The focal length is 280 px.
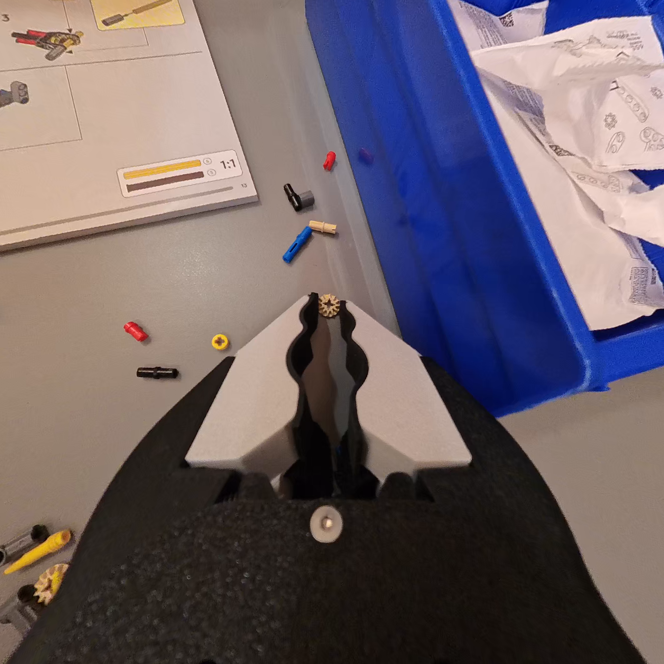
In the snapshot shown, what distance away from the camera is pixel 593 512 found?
5.80 inches

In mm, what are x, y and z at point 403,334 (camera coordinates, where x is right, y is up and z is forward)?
(38, -1, 148)

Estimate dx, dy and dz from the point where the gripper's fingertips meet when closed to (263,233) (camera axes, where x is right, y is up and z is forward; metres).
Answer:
(-0.038, 0.041, 0.006)

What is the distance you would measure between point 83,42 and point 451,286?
257 mm

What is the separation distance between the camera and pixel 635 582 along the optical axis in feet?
0.47

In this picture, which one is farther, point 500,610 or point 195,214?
point 195,214

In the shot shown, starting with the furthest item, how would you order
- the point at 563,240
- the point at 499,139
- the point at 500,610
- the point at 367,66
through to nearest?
the point at 563,240 > the point at 367,66 > the point at 499,139 > the point at 500,610

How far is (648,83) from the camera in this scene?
0.505ft

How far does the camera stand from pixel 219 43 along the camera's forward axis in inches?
7.23

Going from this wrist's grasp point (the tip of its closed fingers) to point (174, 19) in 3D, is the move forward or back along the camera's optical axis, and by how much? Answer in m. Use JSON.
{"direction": "forward", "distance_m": 0.027}

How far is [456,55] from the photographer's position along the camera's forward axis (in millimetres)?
65

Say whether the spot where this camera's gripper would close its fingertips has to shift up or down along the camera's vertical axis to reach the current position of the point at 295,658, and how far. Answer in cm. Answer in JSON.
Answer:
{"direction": "down", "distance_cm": 5.8}

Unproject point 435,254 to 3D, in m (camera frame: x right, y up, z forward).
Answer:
(0.036, 0.027, 0.096)

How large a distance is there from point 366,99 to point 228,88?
109 mm

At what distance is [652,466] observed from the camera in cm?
15.8

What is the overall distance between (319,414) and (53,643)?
106 millimetres

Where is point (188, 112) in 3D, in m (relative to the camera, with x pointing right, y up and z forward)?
(-0.085, 0.131, 0.166)

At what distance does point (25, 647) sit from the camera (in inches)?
1.59

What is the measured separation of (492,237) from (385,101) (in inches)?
3.09

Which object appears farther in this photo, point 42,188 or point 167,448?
point 42,188

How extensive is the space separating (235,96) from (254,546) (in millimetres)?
230

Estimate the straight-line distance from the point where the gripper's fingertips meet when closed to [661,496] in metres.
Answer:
0.21

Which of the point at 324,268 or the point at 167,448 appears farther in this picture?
the point at 324,268

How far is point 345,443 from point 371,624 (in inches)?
3.79

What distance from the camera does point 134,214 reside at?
0.15 meters

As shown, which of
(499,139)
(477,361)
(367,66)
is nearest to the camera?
(499,139)

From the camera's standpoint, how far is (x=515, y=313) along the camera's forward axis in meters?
0.07
